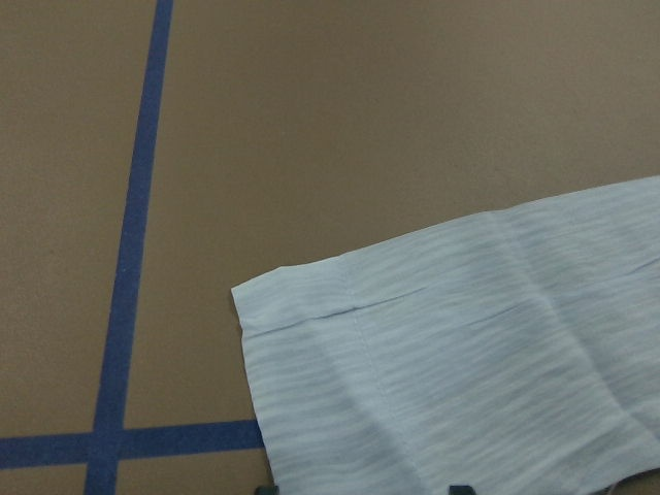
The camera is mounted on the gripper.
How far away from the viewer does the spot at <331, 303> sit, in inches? 7.9
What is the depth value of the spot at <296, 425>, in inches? 6.8
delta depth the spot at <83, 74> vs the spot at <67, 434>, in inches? 3.6
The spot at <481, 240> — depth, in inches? 8.9
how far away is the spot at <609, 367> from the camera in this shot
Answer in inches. 7.9
